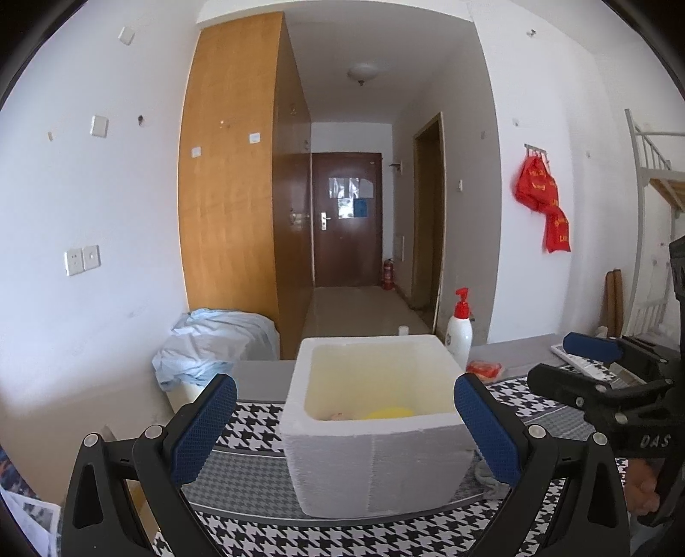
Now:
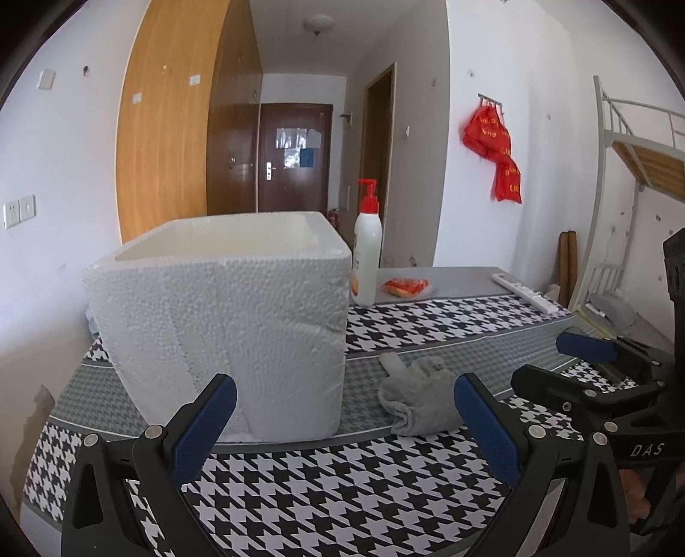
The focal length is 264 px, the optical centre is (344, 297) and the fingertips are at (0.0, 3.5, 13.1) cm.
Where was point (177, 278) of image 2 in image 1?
[388, 440]
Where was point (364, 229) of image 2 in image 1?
[459, 334]
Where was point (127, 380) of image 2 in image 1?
[306, 488]
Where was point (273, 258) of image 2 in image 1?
[455, 424]
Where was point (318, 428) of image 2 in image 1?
[440, 501]
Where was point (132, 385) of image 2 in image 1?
[309, 491]
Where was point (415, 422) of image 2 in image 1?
[501, 490]
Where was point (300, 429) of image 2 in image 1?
[428, 503]
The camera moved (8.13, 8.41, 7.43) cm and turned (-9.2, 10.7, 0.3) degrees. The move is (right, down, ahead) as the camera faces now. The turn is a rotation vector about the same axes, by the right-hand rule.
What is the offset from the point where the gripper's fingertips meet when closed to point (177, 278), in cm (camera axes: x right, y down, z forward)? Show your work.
Match in image 1: (388, 440)
Lens distortion: too large to triangulate
Estimated depth ≈ 11.4 cm
Right of the camera ≈ -8.4 cm
Down from the camera ≈ -1.0 cm
From the fingertips = (right, down, depth) − fingertips = (-8.4, -1.0, 11.4) − (0.0, 3.5, 13.1) = (-8.4, -4.5, -1.7) cm
Between the fingers? no
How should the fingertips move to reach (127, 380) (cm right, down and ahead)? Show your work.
Match in image 1: (306, 488)
Lens distortion: too large to triangulate
Estimated depth ≈ 13.3 cm
Right of the camera ≈ -15.4 cm
Down from the camera ≈ 5.9 cm
From the fingertips = (right, down, depth) − fingertips = (-15.4, 5.9, 13.3) − (0.0, 3.5, 13.1) = (-15.4, 2.4, 0.2) cm
Between the fingers? no
